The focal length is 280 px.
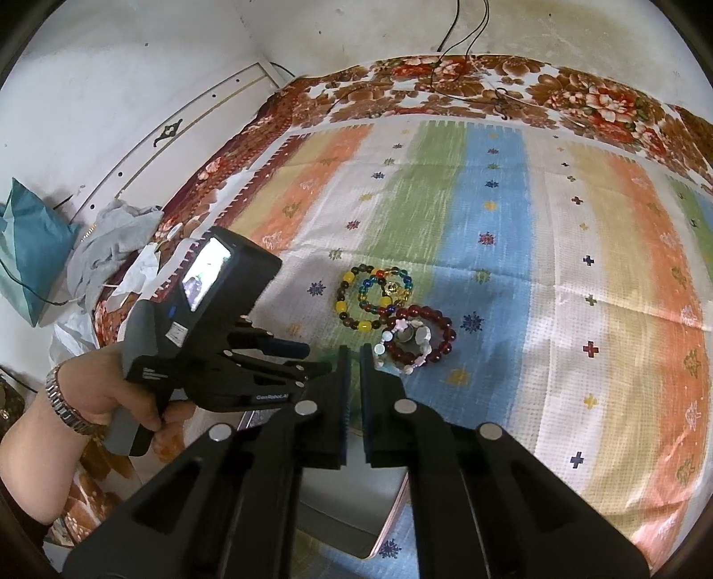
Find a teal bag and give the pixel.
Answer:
(31, 250)

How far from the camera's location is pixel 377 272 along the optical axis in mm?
333

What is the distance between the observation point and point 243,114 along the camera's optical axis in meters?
0.91

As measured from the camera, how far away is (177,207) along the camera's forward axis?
0.66 metres

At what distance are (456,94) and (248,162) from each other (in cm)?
62.1

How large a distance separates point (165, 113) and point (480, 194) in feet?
3.54

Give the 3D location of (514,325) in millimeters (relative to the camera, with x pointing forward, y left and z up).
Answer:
(245, -161, -38)

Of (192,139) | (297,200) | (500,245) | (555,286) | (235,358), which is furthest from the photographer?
(192,139)

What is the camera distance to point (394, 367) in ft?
0.87

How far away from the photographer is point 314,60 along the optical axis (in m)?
0.89

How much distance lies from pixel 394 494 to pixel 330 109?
91.9 cm

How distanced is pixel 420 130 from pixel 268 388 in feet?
1.88

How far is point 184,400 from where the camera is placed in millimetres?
138

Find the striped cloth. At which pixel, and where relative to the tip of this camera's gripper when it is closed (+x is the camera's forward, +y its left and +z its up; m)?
[535, 267], offset (0.140, -0.208, 0.061)

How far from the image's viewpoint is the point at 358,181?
45.2 centimetres

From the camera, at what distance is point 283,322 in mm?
329

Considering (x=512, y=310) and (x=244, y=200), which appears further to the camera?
(x=244, y=200)

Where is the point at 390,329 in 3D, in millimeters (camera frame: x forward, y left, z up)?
(287, -36, -44)

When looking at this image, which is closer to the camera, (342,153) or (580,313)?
(580,313)
